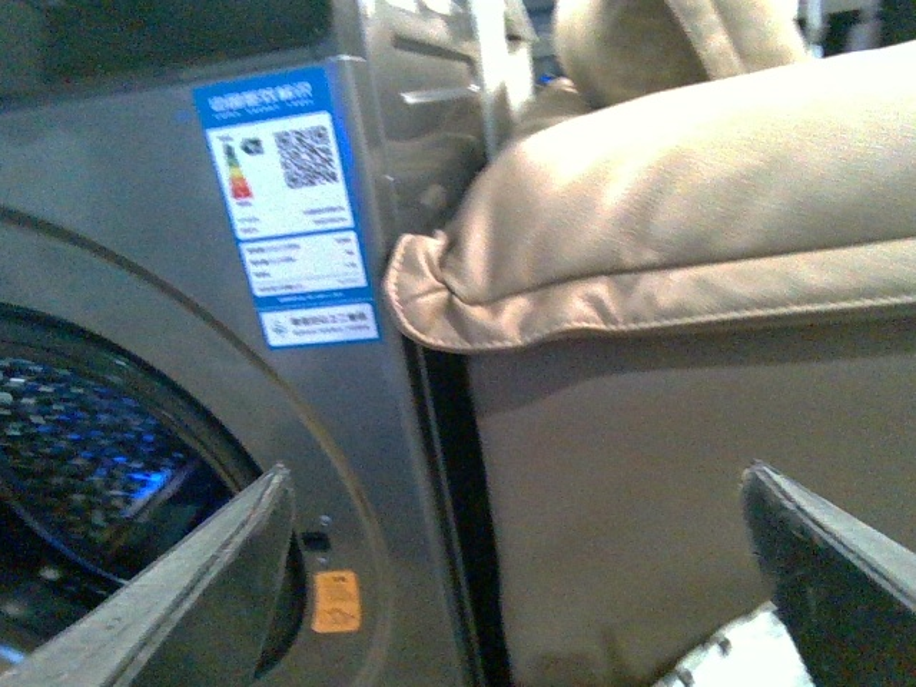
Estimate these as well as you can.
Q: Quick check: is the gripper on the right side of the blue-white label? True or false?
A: true
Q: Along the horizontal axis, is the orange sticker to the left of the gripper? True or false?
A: true
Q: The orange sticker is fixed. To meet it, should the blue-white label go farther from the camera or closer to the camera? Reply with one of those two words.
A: farther
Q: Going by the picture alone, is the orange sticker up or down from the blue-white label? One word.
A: down
